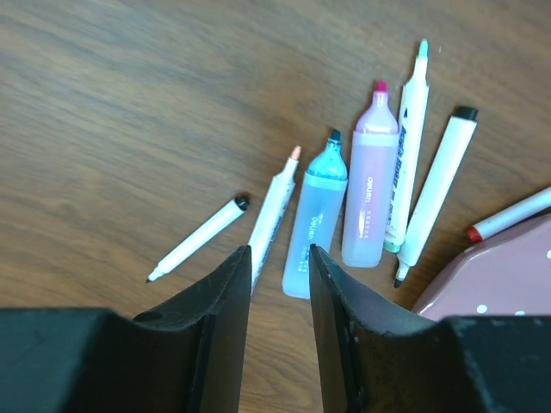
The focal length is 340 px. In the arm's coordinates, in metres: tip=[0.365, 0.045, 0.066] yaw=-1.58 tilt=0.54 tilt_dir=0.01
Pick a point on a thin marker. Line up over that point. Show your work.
Thin marker: at (238, 206)
Going straight down, the gripper lands at: (281, 213)
Offset right in the picture ≈ -0.025 m
Offset up in the picture ≈ 0.004 m
Picture right, in the arm's axes = (cos(yaw), sin(yaw)) = (cos(-1.58), sin(-1.58)) = (-0.009, -1.000)
Picture up, in the arm's axes = (-sin(yaw), cos(yaw)) = (1.000, -0.009)
Move = offset right · picture right + offset up · picture up = -0.025 · (-0.009, -1.000) + 0.004 · (1.000, -0.009) = (0.004, 0.025) m
Target = tip + move = (0.365, 0.045) + (0.004, 0.025) = (0.369, 0.070) m
Length of the move = √(0.004² + 0.025²) = 0.025 m
Lined up already (within 0.02 m)? 0.025 ≥ 0.02, so no
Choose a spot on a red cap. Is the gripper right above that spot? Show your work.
Red cap: at (473, 234)
Going straight down, the gripper lands at: (281, 213)
Offset right in the picture ≈ 0.113 m
Offset up in the picture ≈ -0.012 m
Picture right, in the arm's axes = (cos(yaw), sin(yaw)) = (cos(-1.58), sin(-1.58)) = (-0.009, -1.000)
Picture up, in the arm's axes = (-sin(yaw), cos(yaw)) = (1.000, -0.009)
Move = offset right · picture right + offset up · picture up = 0.113 · (-0.009, -1.000) + (-0.012) · (1.000, -0.009) = (-0.013, -0.113) m
Target = tip + move = (0.365, 0.045) + (-0.013, -0.113) = (0.352, -0.068) m
Length of the move = √((-0.013)² + (-0.113)²) = 0.114 m
Lined up (within 0.02 m)? 0.114 ≥ 0.02, so no
